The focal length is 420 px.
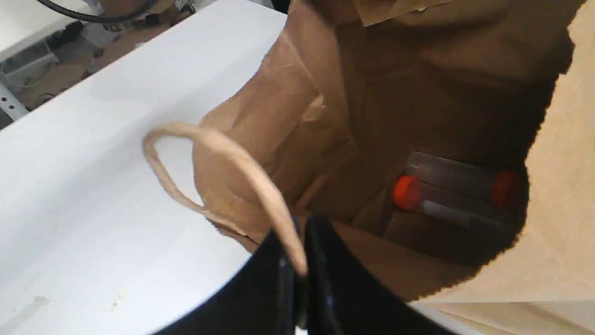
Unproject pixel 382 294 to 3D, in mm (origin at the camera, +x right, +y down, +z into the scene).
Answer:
(14, 27, 76)

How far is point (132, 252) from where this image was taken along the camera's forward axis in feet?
1.849

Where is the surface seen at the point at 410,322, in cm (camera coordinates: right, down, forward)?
(1.7, 2.7, 6.5)

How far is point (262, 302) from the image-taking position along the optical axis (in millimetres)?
72

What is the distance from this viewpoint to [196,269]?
1.708 ft

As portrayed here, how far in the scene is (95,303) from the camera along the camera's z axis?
527 millimetres

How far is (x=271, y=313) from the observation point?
0.067m

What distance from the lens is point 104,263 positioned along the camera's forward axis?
0.564 m

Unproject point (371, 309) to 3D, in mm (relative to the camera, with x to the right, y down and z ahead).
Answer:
(11, 27, 69)

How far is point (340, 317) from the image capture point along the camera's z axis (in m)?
0.067

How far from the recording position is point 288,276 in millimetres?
85

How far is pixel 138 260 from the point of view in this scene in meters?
0.553
